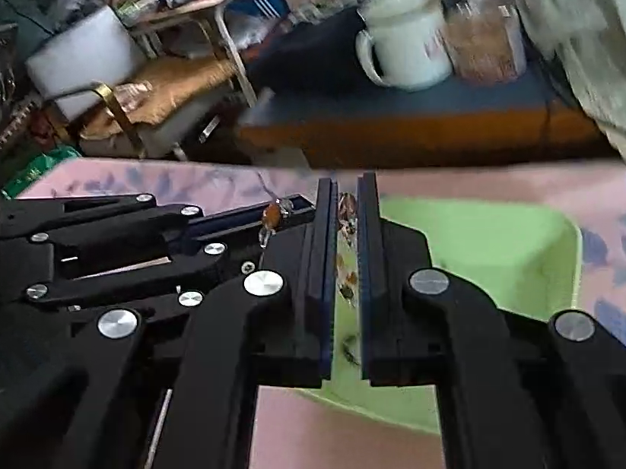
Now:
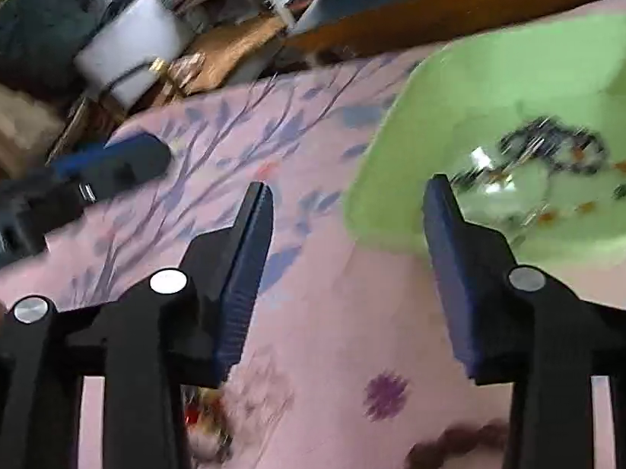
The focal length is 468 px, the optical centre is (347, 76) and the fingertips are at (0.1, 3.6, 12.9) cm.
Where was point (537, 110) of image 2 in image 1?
[457, 271]
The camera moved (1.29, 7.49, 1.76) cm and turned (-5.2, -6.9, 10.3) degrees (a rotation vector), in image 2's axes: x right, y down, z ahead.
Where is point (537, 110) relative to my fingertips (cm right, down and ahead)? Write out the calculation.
In image 1: (457, 271)
Lens distortion: too large to triangulate
Depth by eye ~ 30.4 cm
Right of the camera ~ 13.1 cm
Down from the camera ~ 2.3 cm
From the fingertips = (right, down, depth) - fingertips = (13.1, 2.3, 30.4) - (0.1, 3.6, 12.9) = (13.0, -1.3, 17.5) cm
If I closed now, would that point be between the fingertips? no
